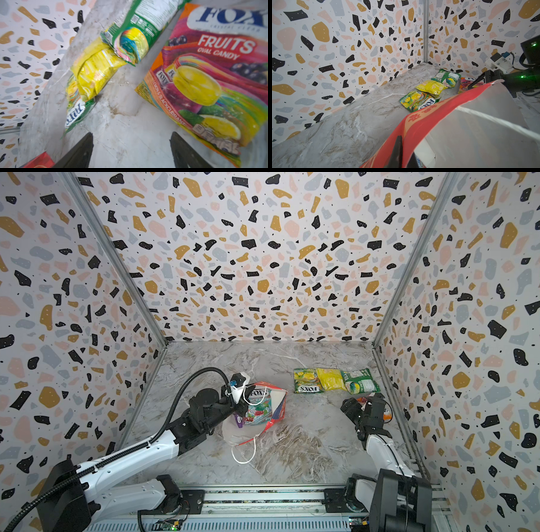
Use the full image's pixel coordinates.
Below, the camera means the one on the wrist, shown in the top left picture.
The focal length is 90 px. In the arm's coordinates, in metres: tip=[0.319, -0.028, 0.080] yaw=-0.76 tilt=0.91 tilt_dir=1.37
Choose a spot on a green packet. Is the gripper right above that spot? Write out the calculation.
Green packet: at (75, 112)
Where the gripper would land: (156, 128)
Offset right in the image ≈ -0.194 m
Offset up in the image ≈ 0.021 m
Image right, in the arm's axes = (cos(yaw), sin(yaw)) = (cos(-0.76), sin(-0.76)) = (0.725, -0.689)
Image up, in the arm's axes = (-sin(yaw), cos(yaw)) = (0.689, 0.725)
Move = offset right × image right + offset up × image up = -0.194 × (0.725, -0.689) + 0.021 × (0.689, 0.725) = (-0.126, 0.149) m
Goal = tip + move = (0.319, -0.028) + (-0.126, 0.149) = (0.193, 0.121) m
Distance to move = √((-0.126)² + 0.149²) = 0.195 m
Lined up (within 0.02 m)? 0.195 ≥ 0.02, so no
